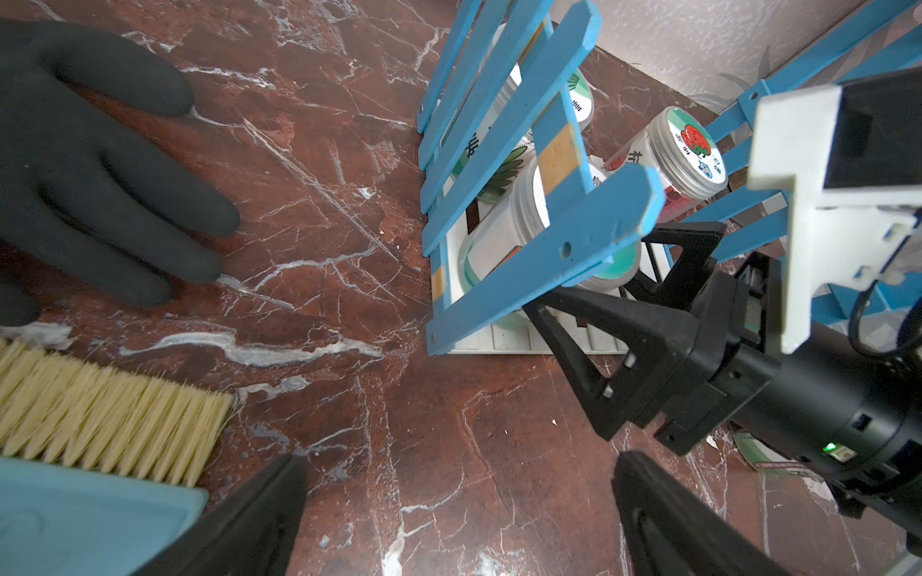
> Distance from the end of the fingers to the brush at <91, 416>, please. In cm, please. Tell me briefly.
From the end effector fingertips to the brush at <91, 416> it is 16.5 cm.
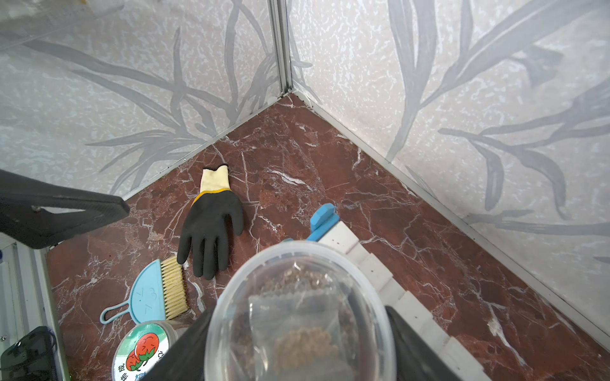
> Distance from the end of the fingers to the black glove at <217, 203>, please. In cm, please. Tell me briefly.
From the end effector fingertips to the black glove at <217, 203> it is 41.9 cm.
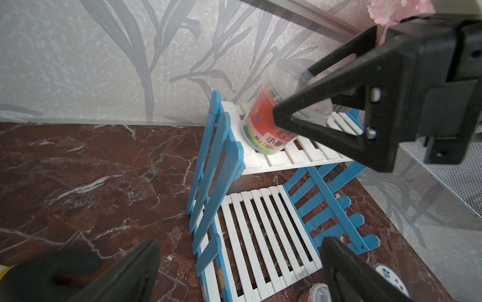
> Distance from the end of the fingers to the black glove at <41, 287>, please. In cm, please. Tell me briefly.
From the end effector fingertips to the black glove at <41, 287> it is 33.4 cm.
